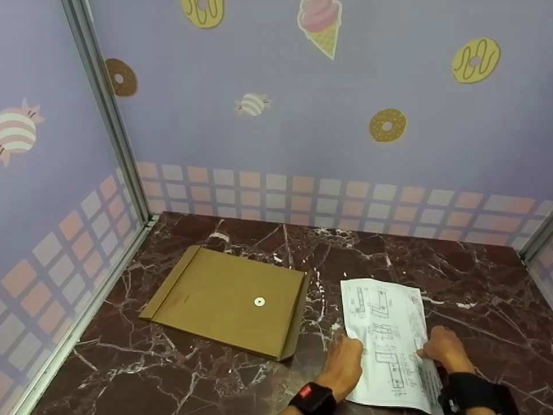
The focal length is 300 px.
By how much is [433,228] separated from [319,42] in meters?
0.63

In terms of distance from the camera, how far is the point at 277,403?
0.57 m

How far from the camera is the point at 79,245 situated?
2.447 ft

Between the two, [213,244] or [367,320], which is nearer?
[367,320]

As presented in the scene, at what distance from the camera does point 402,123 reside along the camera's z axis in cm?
73.8

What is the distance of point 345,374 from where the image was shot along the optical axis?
1.690 feet

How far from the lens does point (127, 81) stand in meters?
0.76

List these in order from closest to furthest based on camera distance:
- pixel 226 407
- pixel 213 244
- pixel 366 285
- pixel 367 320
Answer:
pixel 226 407
pixel 367 320
pixel 366 285
pixel 213 244

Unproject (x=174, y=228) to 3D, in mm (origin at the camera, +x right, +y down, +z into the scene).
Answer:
(-316, 67, 944)

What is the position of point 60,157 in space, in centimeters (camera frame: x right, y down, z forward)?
(-46.8, -10.7, 66.8)

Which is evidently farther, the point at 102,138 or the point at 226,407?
the point at 102,138

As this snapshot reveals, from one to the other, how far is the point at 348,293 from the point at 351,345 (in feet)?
0.66

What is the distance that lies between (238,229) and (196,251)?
0.14m

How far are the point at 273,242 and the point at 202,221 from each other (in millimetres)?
247

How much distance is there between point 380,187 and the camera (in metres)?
0.85

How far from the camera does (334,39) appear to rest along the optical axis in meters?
0.65

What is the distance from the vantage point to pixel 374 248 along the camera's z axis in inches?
35.07

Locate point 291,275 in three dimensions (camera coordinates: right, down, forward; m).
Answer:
(0.041, 0.183, 0.800)

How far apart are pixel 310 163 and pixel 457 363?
556 mm

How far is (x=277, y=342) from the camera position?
0.64 meters

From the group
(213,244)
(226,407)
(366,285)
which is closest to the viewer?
(226,407)

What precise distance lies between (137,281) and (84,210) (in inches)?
8.51

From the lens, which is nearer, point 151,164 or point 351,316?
point 351,316
